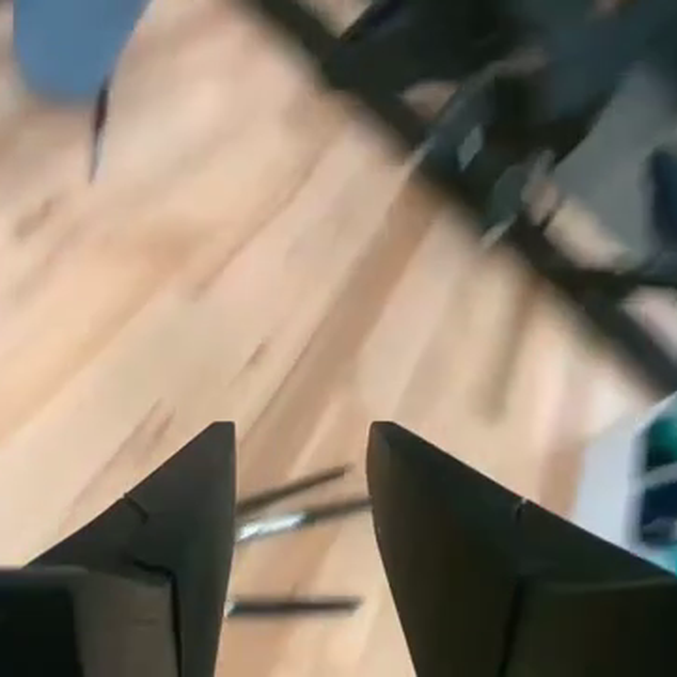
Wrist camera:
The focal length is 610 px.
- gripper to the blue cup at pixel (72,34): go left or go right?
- I'm going with left.
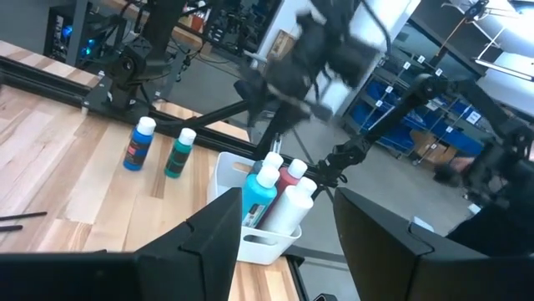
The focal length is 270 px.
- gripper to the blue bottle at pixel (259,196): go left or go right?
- I'm going with left.
